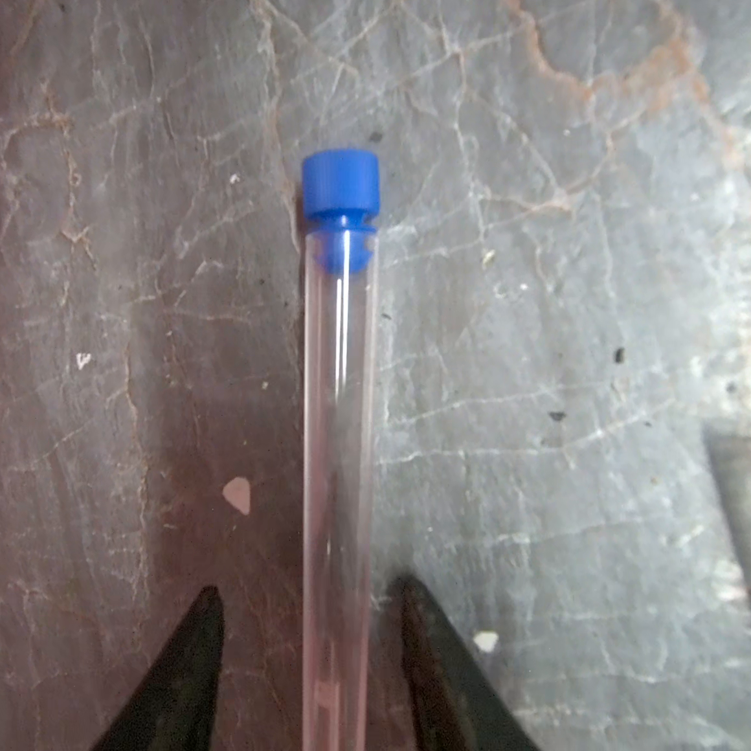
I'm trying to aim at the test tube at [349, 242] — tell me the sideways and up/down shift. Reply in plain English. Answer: Pointing the fingers straight at the test tube at [349, 242] calls for a shift of 7 mm to the right and 67 mm up.
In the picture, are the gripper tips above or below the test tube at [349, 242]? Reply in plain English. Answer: The gripper tips appear below the test tube at [349, 242] in the picture.
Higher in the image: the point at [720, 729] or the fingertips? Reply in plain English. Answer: In the image, the fingertips appear higher than the point at [720, 729].
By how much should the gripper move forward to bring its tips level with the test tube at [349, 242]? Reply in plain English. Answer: Along the tool axis, the test tube at [349, 242] sits beyond the tool tip by 31 mm.
